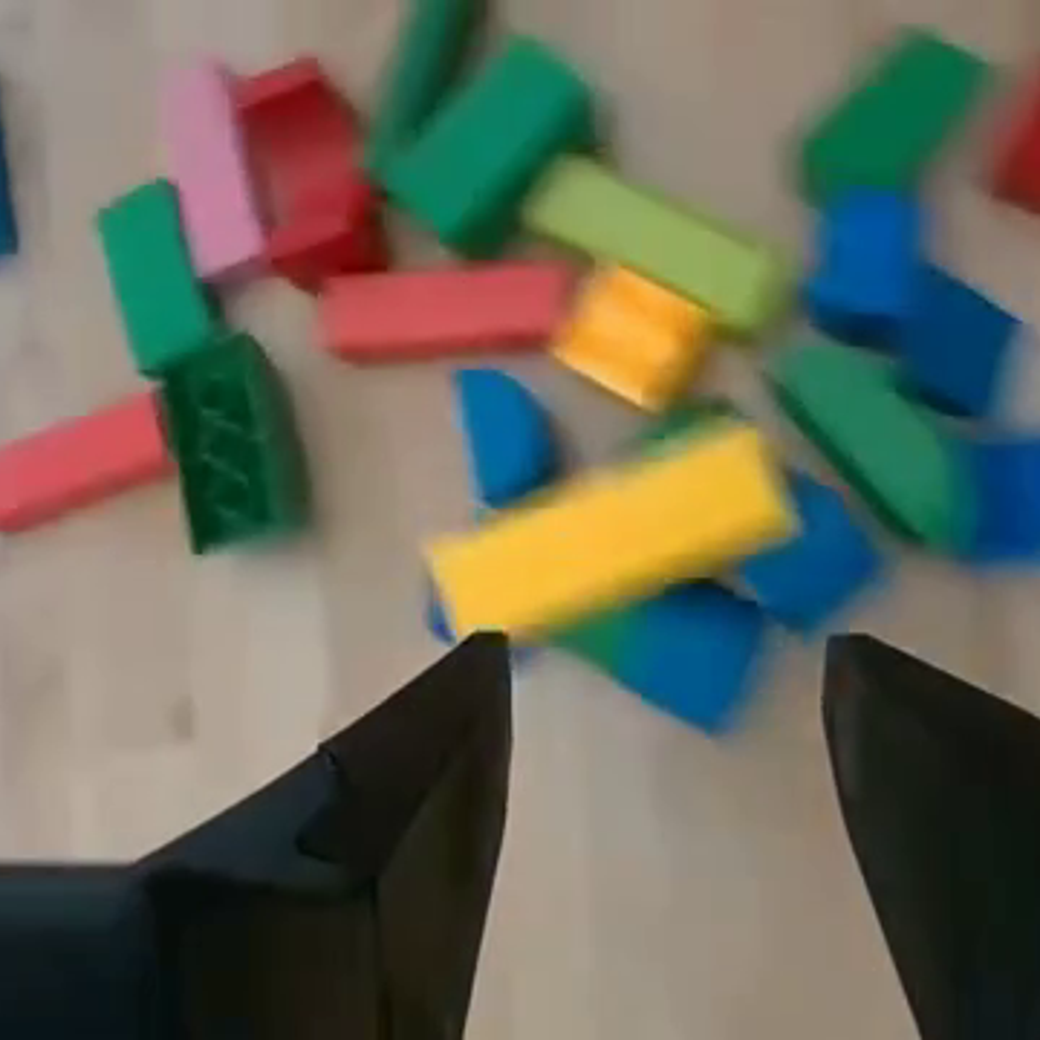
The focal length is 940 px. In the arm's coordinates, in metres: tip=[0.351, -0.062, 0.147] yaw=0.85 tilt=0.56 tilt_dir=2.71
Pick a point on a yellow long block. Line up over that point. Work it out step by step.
Yellow long block: pixel (616, 527)
Spot straight below the gripper: (715, 698)
Gap right in the image ≈ -0.023 m
Gap up in the image ≈ 0.043 m
Image right, in the arm's axes = (cos(yaw), sin(yaw)) = (cos(0.85), sin(0.85)) = (0.660, 0.751)
Image up, in the arm's axes = (-sin(yaw), cos(yaw)) = (-0.751, 0.660)
Move = gap right * image right + gap up * image up = -0.023 * (0.660, 0.751) + 0.043 * (-0.751, 0.660) = (-0.047, 0.011) m
Goal = tip + move = (0.351, -0.062) + (-0.047, 0.011) = (0.304, -0.051) m
Distance to move = sqrt((-0.047)^2 + 0.011^2) = 0.048 m
Lined up before the move (within 0.02 m)? 0.048 >= 0.02, so no
